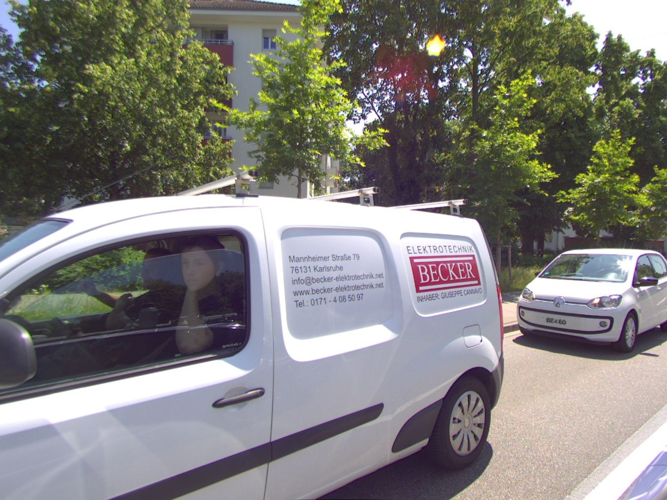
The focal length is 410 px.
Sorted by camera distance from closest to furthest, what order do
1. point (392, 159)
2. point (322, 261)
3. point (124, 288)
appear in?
point (322, 261), point (124, 288), point (392, 159)

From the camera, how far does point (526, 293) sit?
6818 millimetres

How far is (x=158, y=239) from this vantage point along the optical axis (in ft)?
5.75

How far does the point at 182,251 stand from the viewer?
5.70 feet

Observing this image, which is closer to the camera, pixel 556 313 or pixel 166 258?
pixel 166 258

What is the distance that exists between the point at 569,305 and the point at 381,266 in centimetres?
493

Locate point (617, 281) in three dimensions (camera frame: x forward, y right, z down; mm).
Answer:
(6136, 4274, 448)

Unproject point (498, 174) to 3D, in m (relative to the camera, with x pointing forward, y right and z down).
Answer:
(13.29, 5.37, -2.37)

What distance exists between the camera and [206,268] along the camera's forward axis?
6.62 feet

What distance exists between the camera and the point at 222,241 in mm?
2124

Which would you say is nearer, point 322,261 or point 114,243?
point 114,243

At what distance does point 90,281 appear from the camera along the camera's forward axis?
8.81ft

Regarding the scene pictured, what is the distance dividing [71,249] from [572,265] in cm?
851

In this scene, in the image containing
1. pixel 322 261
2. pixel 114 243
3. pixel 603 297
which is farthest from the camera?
pixel 603 297

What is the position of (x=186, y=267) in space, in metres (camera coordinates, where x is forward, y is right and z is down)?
(1.69, -0.59, 0.07)

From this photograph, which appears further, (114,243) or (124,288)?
(124,288)

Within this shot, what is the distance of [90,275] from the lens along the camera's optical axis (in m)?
2.76

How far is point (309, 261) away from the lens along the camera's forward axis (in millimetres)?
2132

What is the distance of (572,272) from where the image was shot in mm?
7767

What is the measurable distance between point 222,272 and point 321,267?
1.64 ft

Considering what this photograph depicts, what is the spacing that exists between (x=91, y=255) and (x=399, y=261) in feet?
5.40

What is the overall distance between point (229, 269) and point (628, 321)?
6048 mm

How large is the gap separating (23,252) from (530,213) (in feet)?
84.9
